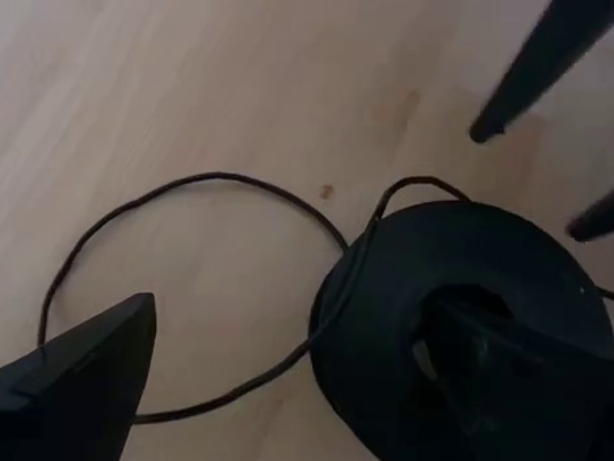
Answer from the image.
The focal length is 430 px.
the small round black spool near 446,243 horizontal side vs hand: right
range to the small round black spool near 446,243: 107 millimetres
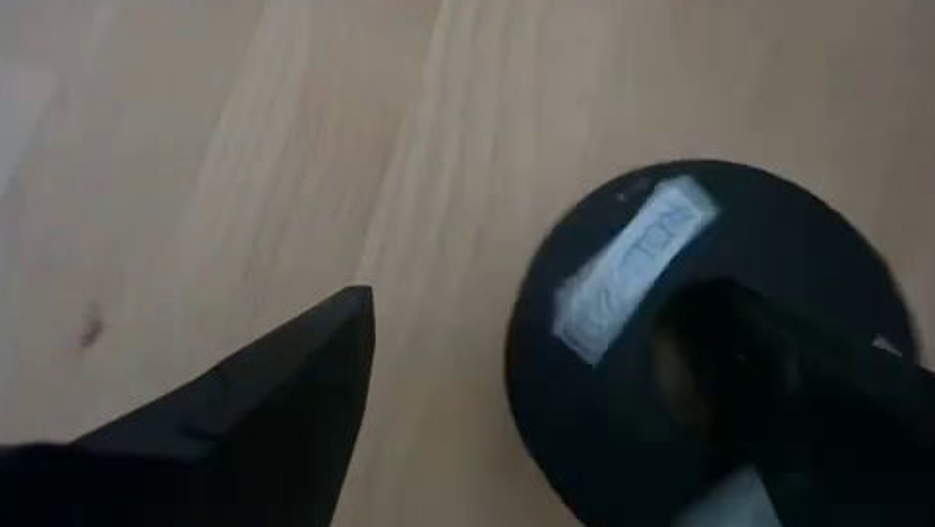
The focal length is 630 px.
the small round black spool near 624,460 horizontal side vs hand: right
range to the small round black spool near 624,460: 101 millimetres
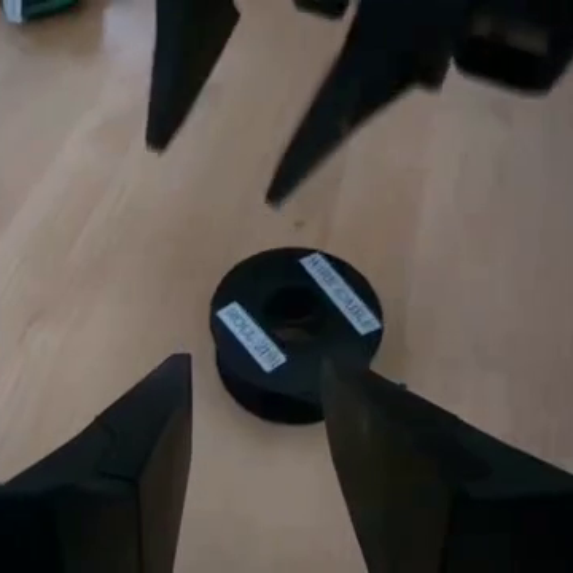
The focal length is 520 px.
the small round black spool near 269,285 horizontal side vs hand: right
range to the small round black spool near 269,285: 208 millimetres
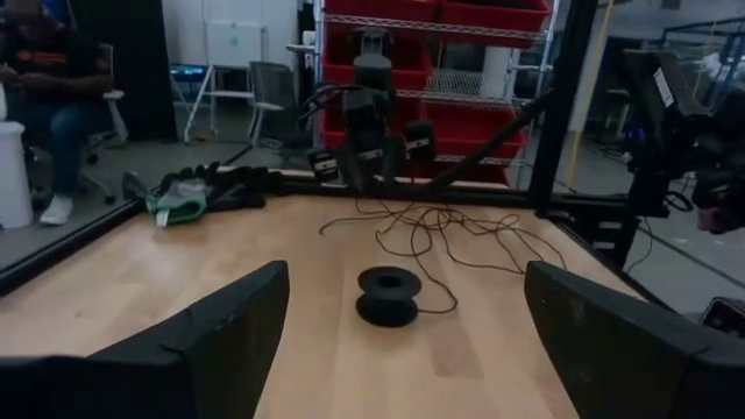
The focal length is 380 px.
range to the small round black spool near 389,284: 414 millimetres
